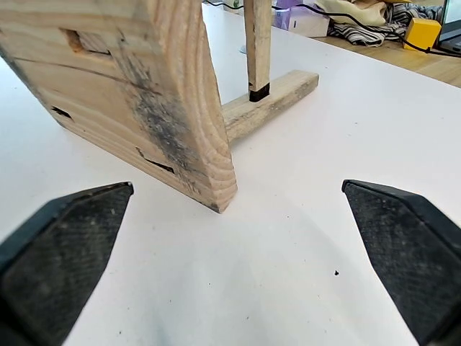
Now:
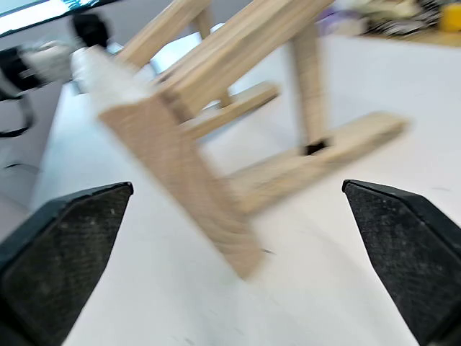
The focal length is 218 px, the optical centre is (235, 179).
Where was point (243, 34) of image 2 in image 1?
out of view
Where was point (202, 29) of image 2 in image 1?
out of view
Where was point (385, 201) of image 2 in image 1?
on the gripper
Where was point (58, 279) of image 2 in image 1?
on the gripper
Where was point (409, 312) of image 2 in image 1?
on the gripper
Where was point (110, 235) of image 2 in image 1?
on the gripper
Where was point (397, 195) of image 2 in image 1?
on the gripper
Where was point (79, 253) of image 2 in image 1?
on the gripper
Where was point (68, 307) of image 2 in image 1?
on the gripper
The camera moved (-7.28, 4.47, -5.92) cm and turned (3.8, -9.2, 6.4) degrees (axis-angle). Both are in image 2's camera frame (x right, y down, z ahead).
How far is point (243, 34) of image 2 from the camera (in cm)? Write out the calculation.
Same point in image 1: out of view, so can't triangulate
Estimated depth ≈ 10.5 cm
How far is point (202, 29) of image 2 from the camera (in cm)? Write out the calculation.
Same point in image 1: out of view, so can't triangulate
Estimated depth ≈ 27.6 cm
